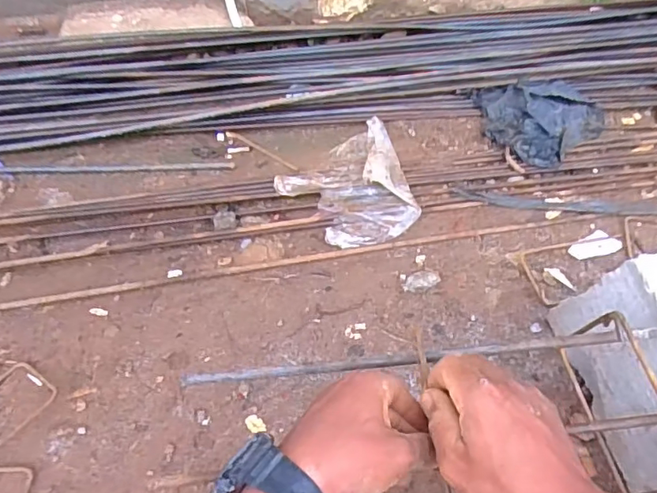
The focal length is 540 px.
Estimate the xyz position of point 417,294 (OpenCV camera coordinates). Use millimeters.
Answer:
(121, 65, 724)

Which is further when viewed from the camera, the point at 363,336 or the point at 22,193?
the point at 22,193

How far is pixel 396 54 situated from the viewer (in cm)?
99.9

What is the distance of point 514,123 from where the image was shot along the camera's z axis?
2.965ft

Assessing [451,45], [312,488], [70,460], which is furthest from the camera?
[451,45]

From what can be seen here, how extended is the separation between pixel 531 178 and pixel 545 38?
322mm

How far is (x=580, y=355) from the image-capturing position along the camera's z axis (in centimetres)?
62.9

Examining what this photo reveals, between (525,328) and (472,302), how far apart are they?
0.075 m

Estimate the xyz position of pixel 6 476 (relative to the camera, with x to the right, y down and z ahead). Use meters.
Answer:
(-0.349, 0.249, 0.603)

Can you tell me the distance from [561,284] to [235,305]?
0.450m

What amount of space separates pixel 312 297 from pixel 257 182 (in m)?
0.235

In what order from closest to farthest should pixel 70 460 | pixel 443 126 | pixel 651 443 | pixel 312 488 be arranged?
pixel 312 488
pixel 651 443
pixel 70 460
pixel 443 126

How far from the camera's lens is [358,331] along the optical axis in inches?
27.81

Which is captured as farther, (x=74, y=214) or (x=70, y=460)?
(x=74, y=214)

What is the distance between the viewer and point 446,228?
0.791 meters

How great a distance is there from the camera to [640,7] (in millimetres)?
1052

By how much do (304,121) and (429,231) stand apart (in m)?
0.302

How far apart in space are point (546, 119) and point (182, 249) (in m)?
0.634

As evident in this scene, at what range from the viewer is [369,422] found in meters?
0.344

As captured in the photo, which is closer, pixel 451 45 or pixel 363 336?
pixel 363 336

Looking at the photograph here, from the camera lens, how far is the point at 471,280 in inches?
29.13

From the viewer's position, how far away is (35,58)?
97.5 centimetres

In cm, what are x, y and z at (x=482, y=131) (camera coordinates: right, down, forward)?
(26.3, -19.7, 90.5)
